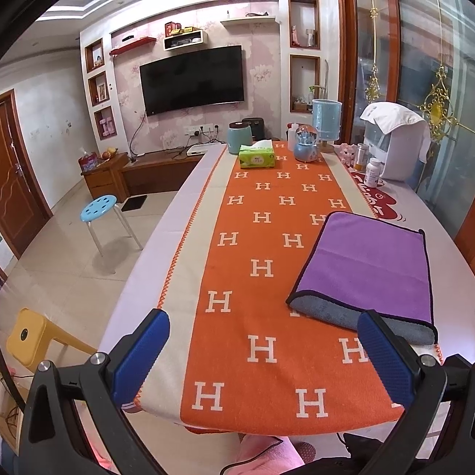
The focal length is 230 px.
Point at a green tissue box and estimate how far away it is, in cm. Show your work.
Pixel: (251, 157)
Edge pixels: (238, 156), (275, 156)
Span in the image = 275 - 238 = 37 px
True span ≈ 13.7 cm
Depth = focal length × true span / span in the image = 230 × 13.7 / 37 = 85.2 cm
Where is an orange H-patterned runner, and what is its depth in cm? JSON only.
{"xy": [240, 363], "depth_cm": 31.3}
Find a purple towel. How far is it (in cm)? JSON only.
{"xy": [364, 262], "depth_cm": 45.3}
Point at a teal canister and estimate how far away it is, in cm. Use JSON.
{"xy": [239, 130], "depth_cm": 87.1}
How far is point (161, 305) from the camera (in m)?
0.392
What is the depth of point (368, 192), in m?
0.694
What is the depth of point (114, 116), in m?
1.867
